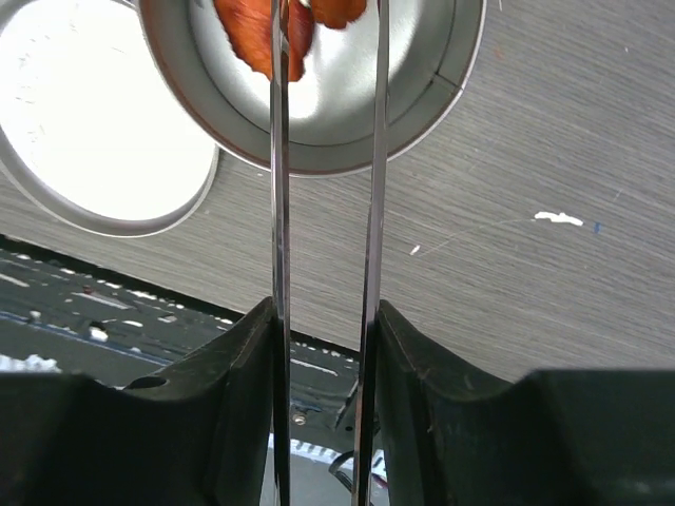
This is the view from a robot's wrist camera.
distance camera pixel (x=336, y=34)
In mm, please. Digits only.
215

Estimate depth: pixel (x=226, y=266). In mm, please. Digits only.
288

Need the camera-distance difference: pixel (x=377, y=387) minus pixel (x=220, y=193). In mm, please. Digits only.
-139

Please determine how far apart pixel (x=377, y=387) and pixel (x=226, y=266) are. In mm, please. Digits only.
189

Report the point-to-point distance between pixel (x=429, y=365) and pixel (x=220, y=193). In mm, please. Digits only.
208

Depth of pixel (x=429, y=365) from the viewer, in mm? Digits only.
86

